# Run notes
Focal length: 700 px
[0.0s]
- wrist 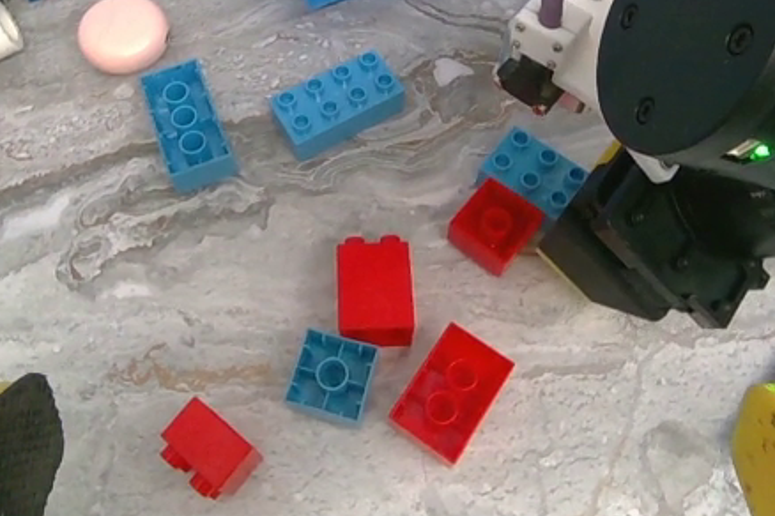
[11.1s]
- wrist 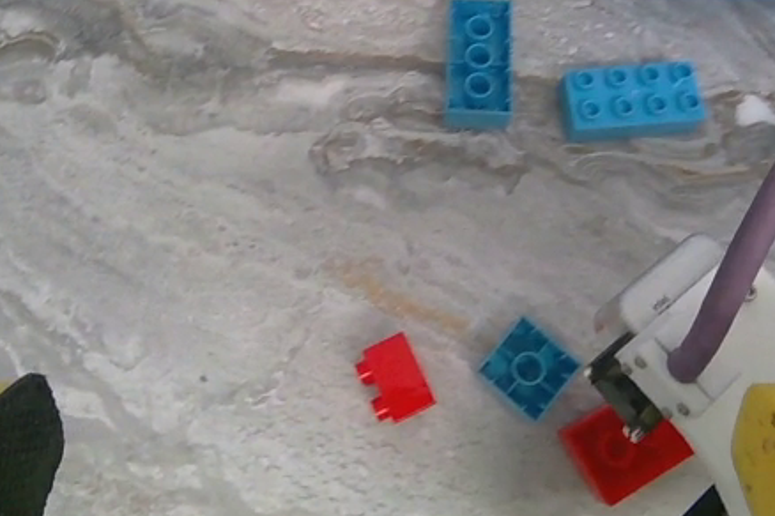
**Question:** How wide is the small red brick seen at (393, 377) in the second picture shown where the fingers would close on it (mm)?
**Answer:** around 20 millimetres

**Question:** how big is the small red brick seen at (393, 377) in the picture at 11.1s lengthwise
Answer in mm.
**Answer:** around 32 millimetres

